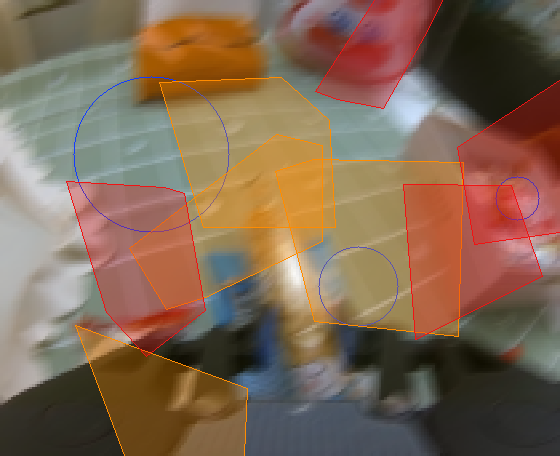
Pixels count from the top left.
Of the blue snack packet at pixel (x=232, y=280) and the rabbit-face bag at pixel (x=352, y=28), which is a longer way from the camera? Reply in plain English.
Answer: The rabbit-face bag, it's more distant.
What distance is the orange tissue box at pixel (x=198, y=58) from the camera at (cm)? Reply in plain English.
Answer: The camera is 31.4 centimeters from the orange tissue box at pixel (x=198, y=58).
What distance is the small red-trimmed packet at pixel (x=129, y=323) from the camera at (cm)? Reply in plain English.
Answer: The small red-trimmed packet at pixel (x=129, y=323) sits about 17.6 centimeters away.
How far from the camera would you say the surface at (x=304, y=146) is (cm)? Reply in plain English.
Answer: Estimated at 32.4 centimeters.
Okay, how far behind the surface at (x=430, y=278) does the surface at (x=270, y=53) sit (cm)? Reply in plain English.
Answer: 19.9 centimeters.
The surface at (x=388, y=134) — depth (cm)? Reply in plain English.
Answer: About 37.3 centimeters from the camera.
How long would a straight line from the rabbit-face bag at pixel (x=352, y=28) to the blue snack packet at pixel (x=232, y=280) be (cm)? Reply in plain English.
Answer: It comes to 38.1 centimeters.
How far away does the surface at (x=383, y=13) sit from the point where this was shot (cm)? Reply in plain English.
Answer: The depth is 35.7 centimeters.
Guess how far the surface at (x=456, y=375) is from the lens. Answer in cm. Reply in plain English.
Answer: Maybe 6.2 centimeters.
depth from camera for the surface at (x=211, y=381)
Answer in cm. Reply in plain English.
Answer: Depth: 6.8 centimeters.
